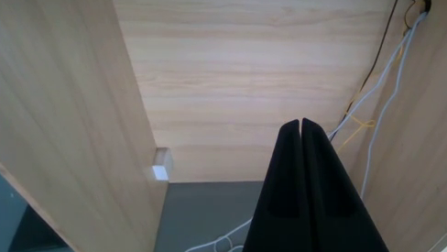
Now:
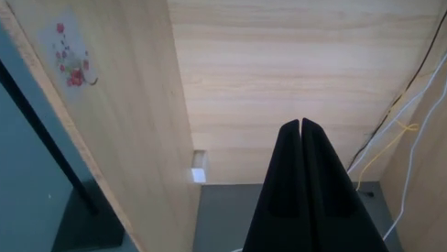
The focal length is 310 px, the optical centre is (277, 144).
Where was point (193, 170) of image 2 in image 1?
[154, 168]
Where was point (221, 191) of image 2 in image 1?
[188, 188]
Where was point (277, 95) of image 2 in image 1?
[234, 92]
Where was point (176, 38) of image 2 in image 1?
[125, 35]
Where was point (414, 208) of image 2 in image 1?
[375, 205]
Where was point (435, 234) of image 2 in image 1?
[391, 230]
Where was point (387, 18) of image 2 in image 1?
[336, 15]
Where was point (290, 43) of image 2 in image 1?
[241, 40]
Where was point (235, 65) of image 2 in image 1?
[188, 62]
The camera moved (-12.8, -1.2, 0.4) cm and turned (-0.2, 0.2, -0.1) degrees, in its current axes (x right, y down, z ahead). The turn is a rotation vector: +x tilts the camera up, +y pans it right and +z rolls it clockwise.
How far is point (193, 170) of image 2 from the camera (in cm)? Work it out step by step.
Match in image 1: (154, 168)
Lens distortion: small
Without the rotation = (154, 168) rotated by (0.2, -0.2, 0.1) degrees = (153, 167)
Parallax in x = 153 - 193 = -40 px
Pixels from centre = 153 - 277 = -124 px
Depth = (focal length · move right - pixels from centre · move ahead) / parallax = (310 · (-12.8) - (-124) · 0.4) / (-40) = (-3968 - (-49.6)) / (-40) = -3918.4 / (-40) = 98.0 cm
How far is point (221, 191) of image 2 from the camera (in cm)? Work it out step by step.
Match in image 1: (188, 188)
Lens distortion: small
Without the rotation = (188, 188) rotated by (0.2, -0.2, 0.1) degrees = (187, 187)
Parallax in x = 187 - 221 = -34 px
Pixels from centre = 187 - 277 = -90 px
Depth = (focal length · move right - pixels from centre · move ahead) / parallax = (310 · (-12.8) - (-90) · 0.4) / (-34) = (-3968 - (-36)) / (-34) = -3932 / (-34) = 115.6 cm
